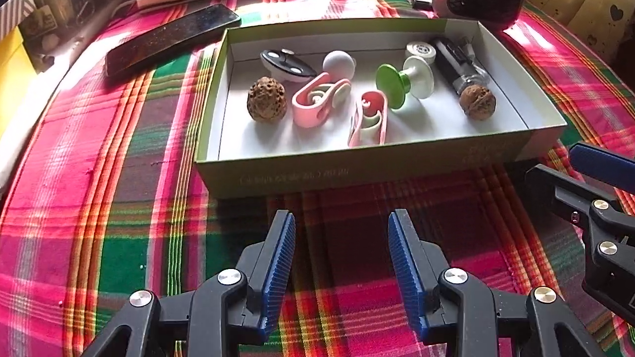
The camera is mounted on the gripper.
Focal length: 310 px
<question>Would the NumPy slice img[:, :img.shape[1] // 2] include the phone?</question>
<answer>Yes.</answer>
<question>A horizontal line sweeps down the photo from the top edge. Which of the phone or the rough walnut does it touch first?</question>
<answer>The phone.</answer>
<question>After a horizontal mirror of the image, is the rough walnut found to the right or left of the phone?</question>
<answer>Left.</answer>
